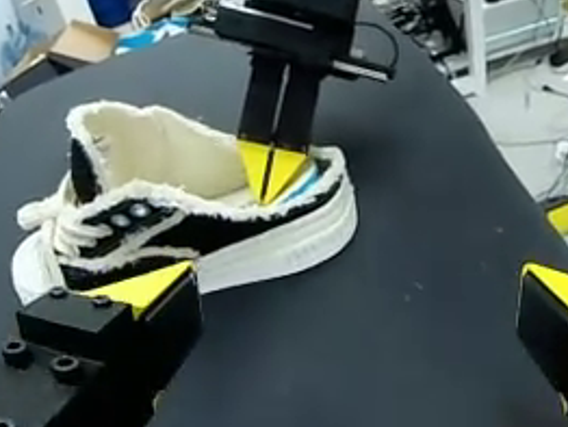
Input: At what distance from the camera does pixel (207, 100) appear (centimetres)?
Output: 49.8 cm
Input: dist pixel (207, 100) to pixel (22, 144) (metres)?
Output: 0.303 m
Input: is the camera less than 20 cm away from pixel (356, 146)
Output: no
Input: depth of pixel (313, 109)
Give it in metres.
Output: 0.282 m
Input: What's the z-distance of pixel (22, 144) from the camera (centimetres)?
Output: 57.6 cm
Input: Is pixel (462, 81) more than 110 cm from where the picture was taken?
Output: yes
